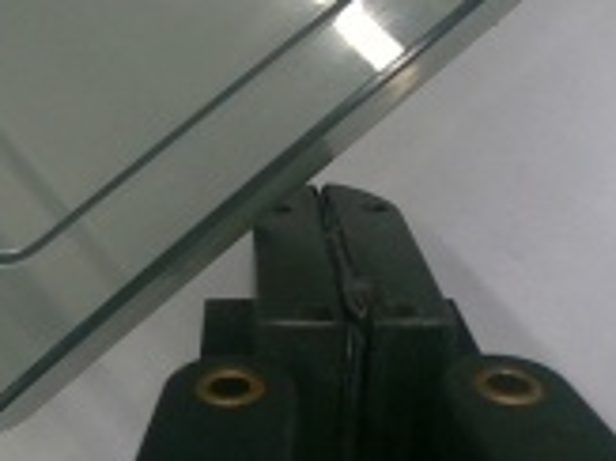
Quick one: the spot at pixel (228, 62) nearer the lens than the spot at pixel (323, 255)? No.
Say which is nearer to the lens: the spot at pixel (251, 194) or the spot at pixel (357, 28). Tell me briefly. Should be the spot at pixel (251, 194).
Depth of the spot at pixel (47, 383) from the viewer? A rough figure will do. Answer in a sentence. It's 0.11 m away.
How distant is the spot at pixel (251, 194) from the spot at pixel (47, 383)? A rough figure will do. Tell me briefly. Best guess: 0.04 m.
